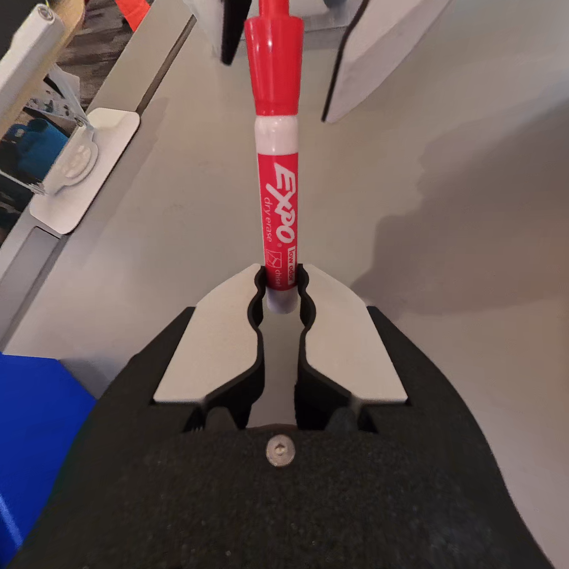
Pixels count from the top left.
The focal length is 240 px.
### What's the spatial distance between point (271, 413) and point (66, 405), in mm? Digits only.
195

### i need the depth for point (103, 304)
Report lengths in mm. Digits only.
295

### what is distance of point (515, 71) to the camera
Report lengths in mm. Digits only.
199

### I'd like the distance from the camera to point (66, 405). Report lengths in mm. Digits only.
222

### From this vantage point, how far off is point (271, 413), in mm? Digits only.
192

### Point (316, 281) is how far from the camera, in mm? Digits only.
109

